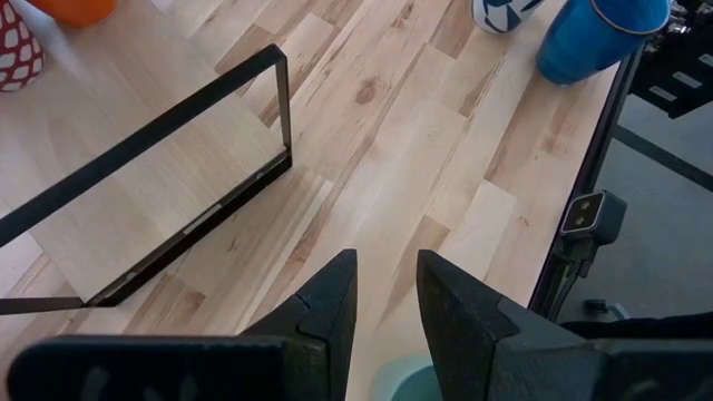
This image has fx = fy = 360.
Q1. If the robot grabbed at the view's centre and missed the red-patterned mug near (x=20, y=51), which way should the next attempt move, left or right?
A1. left

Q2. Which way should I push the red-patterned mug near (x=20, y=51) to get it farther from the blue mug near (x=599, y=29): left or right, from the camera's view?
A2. left

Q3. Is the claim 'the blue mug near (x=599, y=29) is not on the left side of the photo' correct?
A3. yes

